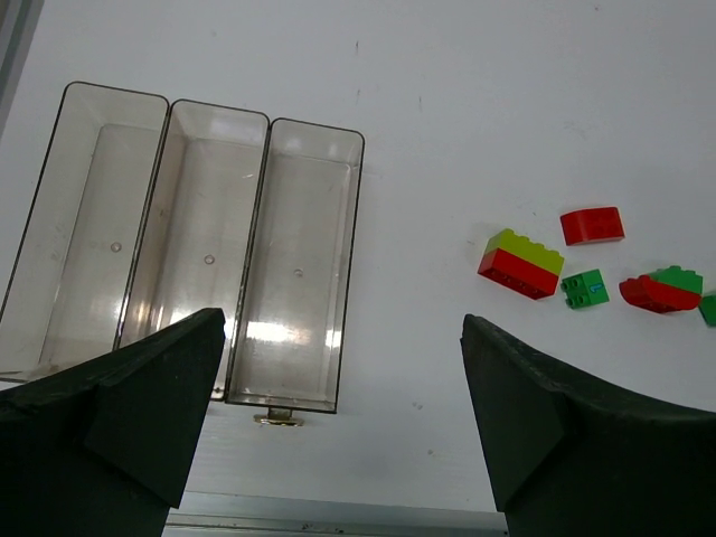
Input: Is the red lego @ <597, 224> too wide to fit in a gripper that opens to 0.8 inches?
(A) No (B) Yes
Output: B
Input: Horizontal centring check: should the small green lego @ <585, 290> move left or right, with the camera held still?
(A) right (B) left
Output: B
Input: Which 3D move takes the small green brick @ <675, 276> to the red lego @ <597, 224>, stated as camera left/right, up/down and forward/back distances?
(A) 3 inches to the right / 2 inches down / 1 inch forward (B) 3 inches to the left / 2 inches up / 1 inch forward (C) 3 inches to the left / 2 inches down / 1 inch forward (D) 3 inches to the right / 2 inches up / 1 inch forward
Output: B
